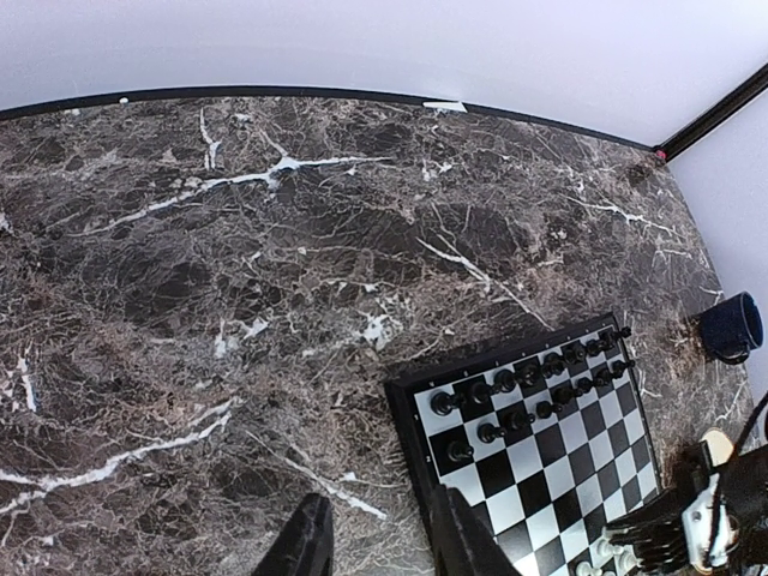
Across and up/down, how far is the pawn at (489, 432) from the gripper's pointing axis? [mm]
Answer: right by 83 millimetres, then down by 128 millimetres
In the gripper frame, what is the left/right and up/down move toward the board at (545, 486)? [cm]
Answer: right by 14.0 centimetres, then down by 18.4 centimetres
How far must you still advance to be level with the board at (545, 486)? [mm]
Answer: 143 millimetres
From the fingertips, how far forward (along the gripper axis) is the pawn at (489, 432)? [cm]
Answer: 15.8 centimetres
